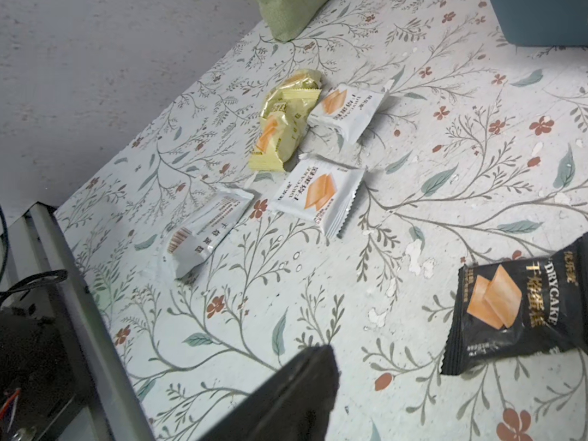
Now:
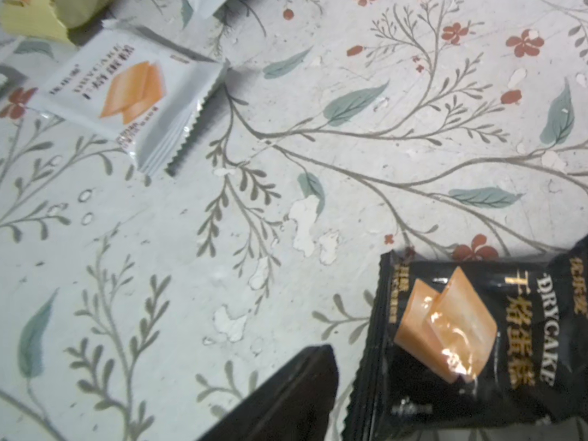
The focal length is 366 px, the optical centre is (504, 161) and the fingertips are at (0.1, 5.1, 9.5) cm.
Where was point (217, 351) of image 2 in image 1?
[371, 333]
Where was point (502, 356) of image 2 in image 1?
[525, 310]
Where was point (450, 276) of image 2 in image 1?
[495, 270]
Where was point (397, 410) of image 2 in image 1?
[470, 347]
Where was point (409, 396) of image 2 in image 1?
[477, 339]
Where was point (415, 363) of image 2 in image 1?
[479, 322]
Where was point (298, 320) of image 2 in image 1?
[414, 312]
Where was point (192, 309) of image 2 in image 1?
[356, 312]
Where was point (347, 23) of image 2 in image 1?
[431, 132]
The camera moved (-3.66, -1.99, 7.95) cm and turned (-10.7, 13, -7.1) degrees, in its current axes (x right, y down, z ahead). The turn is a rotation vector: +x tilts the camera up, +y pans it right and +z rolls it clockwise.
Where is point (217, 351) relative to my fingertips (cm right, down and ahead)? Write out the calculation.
In image 1: (371, 333)
Lens distortion: small
With the camera's turn undone = (371, 333) rotated by (10.7, -13, 7.1) degrees = (262, 247)
Disparity in y = 247 - 351 = -104 px
Pixels from centre = 247 - 161 = 86 px
Depth = (focal length * move down - pixels from centre * move ahead) / disparity = (366 * (-1.99) - 86 * 7.95) / (-104) = (-728.34 - 683.7) / (-104) = -1412.04 / (-104) = 13.6 cm
Right of the camera ≈ -10.7 cm
Down from the camera ≈ 6.6 cm
Offset = (right, down, depth) - fingertips = (-10.7, 6.6, 13.6) - (0.1, 5.1, 9.5) = (-10.8, 1.5, 4.1) cm
Would the fingertips close on that exact spot? no
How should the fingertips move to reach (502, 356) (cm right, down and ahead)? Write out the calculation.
In image 1: (525, 310)
Lens distortion: small
With the camera's turn undone = (525, 310) rotated by (10.7, -13, 7.1) degrees = (429, 233)
Disparity in y = 233 - 356 = -123 px
Pixels from centre = 233 - 161 = 72 px
Depth = (focal length * move down - pixels from centre * move ahead) / disparity = (366 * (-1.99) - 72 * 7.95) / (-123) = (-728.34 - 572.4) / (-123) = -1300.74 / (-123) = 10.6 cm
Right of the camera ≈ -0.1 cm
Down from the camera ≈ 5.3 cm
Offset = (right, down, depth) - fingertips = (-0.1, 5.3, 10.6) - (0.1, 5.1, 9.5) = (-0.2, 0.2, 1.1) cm
Would the fingertips close on that exact spot? maybe
